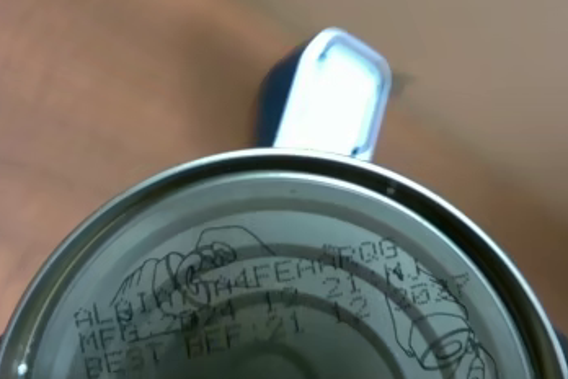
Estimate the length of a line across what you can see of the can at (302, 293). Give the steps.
True size ≈ 6.8 cm
Endpoints: (25, 293), (531, 293)
Apparent size = 531 - 25 = 506 px
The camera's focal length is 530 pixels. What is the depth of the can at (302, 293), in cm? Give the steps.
Distance = focal length * true size / apparent size = 530 * 6.8 / 506 = 7.1 cm
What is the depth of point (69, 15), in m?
0.399
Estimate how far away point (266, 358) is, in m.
0.071
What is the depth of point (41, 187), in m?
0.343
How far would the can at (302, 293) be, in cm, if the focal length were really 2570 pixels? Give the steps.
Distance = focal length * true size / apparent size = 2570 * 6.8 / 506 = 34.5 cm
